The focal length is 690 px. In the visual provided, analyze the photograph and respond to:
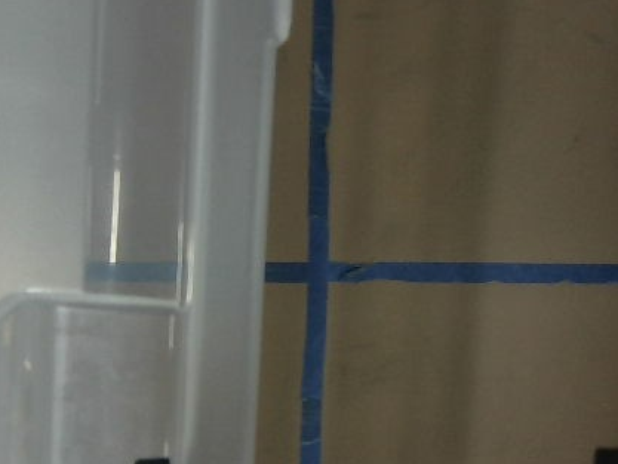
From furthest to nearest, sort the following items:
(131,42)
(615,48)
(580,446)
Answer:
1. (580,446)
2. (615,48)
3. (131,42)

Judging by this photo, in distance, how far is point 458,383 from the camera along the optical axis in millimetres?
341

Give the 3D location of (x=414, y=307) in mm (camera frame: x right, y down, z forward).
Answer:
(51, 37, 335)

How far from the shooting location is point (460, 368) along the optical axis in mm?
340

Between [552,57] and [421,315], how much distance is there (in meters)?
0.138

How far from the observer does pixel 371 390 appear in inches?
13.35

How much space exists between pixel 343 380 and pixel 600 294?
0.135 m

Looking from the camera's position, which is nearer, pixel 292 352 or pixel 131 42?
pixel 131 42

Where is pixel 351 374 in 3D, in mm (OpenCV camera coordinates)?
(21, 69, 337)

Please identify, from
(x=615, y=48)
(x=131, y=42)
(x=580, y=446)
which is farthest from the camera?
(x=580, y=446)

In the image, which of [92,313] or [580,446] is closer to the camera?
[92,313]

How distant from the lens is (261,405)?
1.105ft

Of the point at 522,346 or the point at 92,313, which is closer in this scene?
the point at 92,313

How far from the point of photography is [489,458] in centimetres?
34.7

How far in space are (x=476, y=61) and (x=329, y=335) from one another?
14.8cm

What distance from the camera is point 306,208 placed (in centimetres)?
32.6

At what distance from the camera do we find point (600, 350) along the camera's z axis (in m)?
0.343

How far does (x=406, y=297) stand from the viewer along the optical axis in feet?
1.096

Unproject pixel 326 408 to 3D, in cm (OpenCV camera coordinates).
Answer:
(0.9, 8.6, 33.9)

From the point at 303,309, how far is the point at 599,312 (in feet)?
0.486

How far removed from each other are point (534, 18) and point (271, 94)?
129 millimetres

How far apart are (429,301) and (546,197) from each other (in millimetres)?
76

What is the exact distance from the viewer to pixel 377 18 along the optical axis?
0.316 meters
